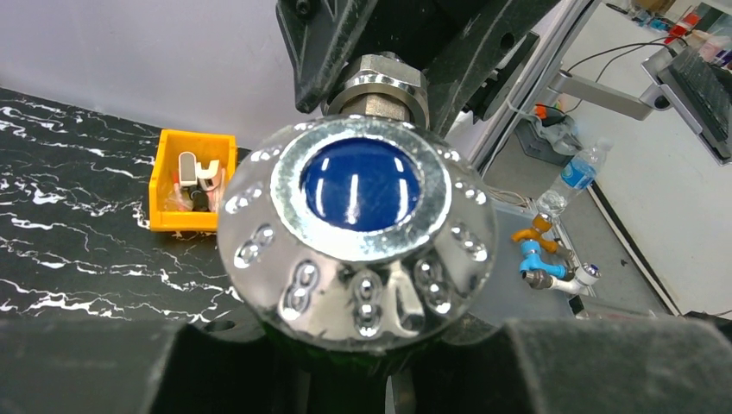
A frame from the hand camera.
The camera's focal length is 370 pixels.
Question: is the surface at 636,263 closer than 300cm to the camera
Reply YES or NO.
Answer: YES

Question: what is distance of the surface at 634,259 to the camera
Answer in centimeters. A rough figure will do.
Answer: 226cm

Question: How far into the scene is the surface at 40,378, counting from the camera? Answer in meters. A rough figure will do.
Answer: 0.03m

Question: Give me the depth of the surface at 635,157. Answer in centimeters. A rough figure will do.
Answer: 245cm

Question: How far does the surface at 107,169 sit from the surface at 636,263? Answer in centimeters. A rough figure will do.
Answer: 270cm

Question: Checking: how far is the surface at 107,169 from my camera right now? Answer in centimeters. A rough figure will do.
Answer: 63cm

